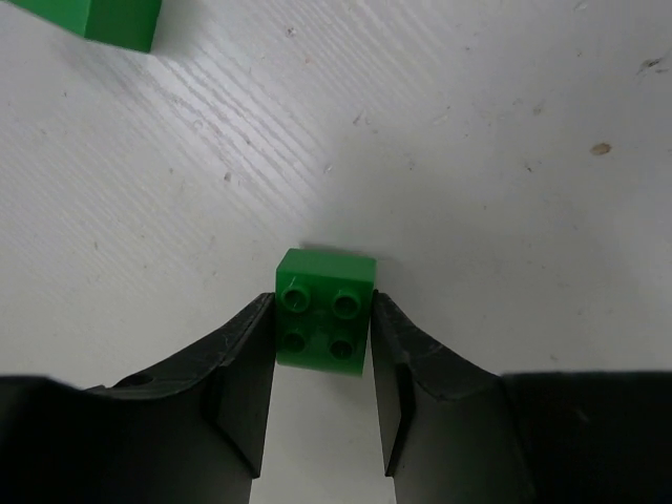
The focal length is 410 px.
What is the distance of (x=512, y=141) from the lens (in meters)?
0.134

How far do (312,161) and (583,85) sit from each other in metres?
0.089

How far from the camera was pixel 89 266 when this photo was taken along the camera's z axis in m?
0.167

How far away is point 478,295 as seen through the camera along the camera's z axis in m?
0.153

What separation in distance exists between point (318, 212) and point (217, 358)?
7.5 centimetres

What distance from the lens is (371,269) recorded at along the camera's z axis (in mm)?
138

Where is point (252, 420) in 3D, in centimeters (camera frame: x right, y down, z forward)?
(-2.2, 4.1, 10.3)

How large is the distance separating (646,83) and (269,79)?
118mm

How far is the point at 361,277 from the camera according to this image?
131 mm

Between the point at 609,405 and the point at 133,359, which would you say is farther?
the point at 133,359

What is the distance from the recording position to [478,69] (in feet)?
0.421

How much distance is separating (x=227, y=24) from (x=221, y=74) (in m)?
0.015

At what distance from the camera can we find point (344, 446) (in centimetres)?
18.4

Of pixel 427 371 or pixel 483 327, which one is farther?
pixel 483 327

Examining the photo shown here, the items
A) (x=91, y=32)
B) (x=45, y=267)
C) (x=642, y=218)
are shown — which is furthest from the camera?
(x=45, y=267)

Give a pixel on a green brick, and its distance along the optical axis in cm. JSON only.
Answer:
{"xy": [326, 299], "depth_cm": 13.3}

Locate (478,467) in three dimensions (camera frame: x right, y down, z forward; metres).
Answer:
(0.015, 0.022, 0.044)

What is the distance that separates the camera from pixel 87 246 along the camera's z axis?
0.164 metres
